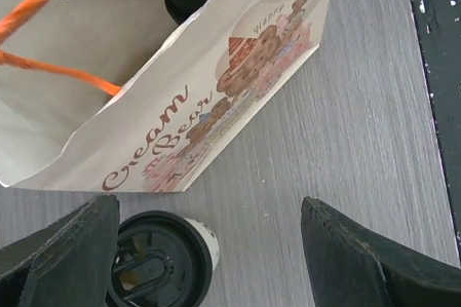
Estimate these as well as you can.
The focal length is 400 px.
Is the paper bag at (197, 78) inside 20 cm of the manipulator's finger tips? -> yep
